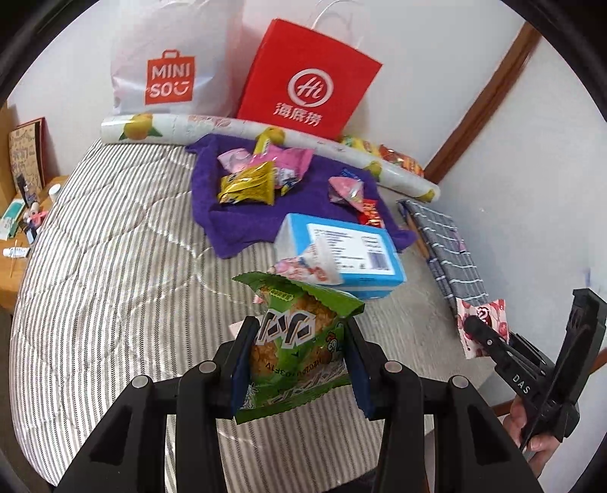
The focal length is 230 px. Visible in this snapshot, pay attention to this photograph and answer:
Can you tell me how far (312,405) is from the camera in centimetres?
20.8

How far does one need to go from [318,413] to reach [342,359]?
0.151 metres

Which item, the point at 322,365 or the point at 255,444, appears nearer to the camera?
the point at 322,365

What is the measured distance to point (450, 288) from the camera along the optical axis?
1.303ft

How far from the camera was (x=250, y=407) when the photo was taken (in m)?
0.090

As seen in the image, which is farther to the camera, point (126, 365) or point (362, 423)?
point (362, 423)

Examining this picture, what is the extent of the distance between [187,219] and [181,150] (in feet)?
0.578

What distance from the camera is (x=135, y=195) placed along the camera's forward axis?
0.262 meters

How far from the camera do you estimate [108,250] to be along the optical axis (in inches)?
8.08

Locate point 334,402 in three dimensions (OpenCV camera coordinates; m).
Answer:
(0.038, 0.150, 0.218)

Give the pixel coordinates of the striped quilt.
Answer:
[114, 266]

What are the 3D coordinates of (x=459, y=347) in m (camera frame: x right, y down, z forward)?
(0.305, 0.161, 0.346)

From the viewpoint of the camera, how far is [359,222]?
0.404 metres

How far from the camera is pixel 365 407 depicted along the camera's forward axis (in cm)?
6.4

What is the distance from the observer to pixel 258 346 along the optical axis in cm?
8.9

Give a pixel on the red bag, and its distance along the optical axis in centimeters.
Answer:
[307, 80], 33.5 centimeters

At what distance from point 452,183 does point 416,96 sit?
350mm

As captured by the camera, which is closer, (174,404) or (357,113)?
(174,404)

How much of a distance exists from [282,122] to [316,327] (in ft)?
1.486

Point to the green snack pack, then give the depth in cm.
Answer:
(300, 334), 8.5 cm
